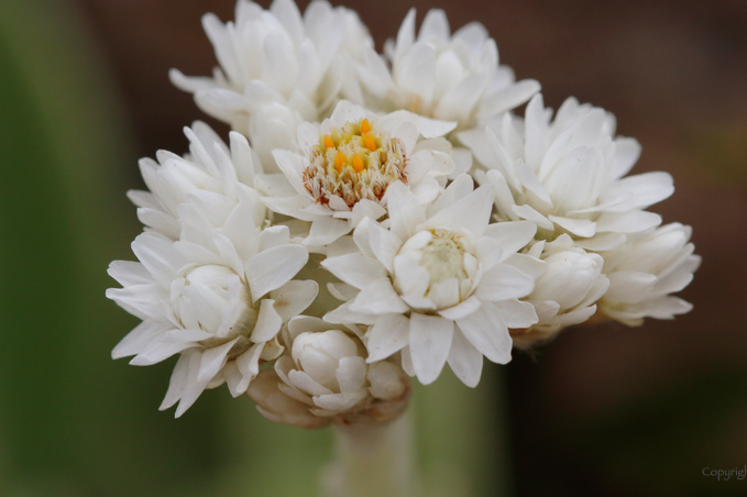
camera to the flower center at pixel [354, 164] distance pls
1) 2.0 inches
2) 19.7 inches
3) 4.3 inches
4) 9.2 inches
1
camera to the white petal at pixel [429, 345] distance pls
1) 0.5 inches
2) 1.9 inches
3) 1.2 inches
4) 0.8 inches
2
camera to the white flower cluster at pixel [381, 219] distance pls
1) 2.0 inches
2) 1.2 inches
1
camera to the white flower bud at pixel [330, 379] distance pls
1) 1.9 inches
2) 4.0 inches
1
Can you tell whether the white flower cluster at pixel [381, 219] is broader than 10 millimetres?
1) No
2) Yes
2
